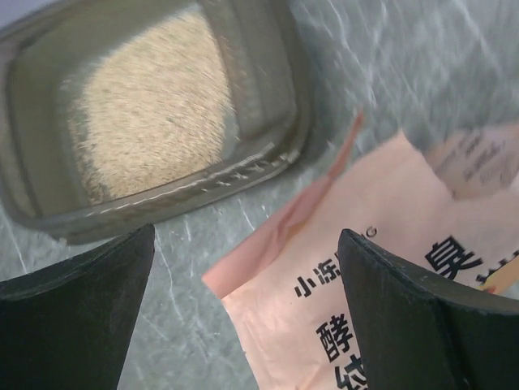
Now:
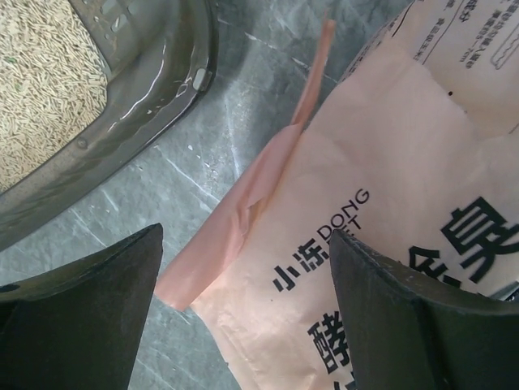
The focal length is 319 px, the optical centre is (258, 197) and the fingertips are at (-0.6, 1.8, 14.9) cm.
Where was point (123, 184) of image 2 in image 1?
[203, 221]
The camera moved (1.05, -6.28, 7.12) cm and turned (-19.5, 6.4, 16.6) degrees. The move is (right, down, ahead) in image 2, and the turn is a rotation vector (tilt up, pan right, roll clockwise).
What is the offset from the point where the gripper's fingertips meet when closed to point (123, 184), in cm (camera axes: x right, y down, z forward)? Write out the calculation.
Match in image 1: (203, 221)
Lens distortion: small
Corrected for the turn = (203, 221) rotated by (19.5, -6.4, -16.6) degrees = (157, 132)
Disparity in y = 132 - 184 = -52 px
Pixels from centre = 132 - 197 = -65 px
Depth = (focal length * move down - pixels from centre * move ahead) / disparity = (319 * (-6.28) - (-65) * 7.12) / (-52) = (-2003.32 - (-462.8)) / (-52) = -1540.52 / (-52) = 29.6 cm
Right of the camera = (x - centre x) * depth / focal length = (123 - 258) * 29.6 / 319 = -12.5 cm
Down from the camera = (y - centre y) * depth / focal length = (184 - 197) * 29.6 / 319 = -1.2 cm
From the fingertips = (right, down, depth) - fingertips = (-12.5, -1.2, 29.6) - (-0.6, 1.8, 14.9) = (-11.9, -3.0, 14.7) cm
Between the fingers? no
